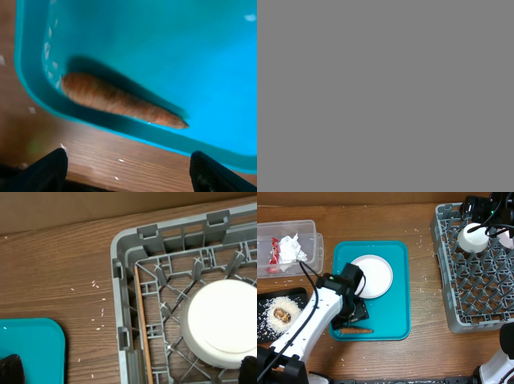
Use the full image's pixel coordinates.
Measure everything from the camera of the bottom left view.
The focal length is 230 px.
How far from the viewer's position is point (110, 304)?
0.409 meters

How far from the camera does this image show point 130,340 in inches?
11.83

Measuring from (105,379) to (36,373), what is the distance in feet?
0.436

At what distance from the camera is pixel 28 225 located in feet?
1.580

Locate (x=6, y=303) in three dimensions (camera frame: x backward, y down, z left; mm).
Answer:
(-468, 31, 251)

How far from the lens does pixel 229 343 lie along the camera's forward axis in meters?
0.257

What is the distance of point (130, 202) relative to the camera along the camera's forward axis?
41.2 centimetres

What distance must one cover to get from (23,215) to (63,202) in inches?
3.86

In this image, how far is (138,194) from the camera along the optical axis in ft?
1.276

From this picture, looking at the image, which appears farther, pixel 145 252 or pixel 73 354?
pixel 73 354

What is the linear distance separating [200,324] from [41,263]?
34.8 centimetres

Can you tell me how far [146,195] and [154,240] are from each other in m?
0.103

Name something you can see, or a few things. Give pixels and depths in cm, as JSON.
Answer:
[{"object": "bowl", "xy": [231, 322], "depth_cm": 26.2}]

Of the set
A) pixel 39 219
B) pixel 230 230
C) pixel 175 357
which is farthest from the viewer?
pixel 39 219

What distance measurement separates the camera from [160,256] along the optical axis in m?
0.384

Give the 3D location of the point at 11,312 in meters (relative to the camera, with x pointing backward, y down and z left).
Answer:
(-0.459, 0.050, 0.236)

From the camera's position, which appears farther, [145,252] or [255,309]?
[145,252]

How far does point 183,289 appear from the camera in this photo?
1.217ft
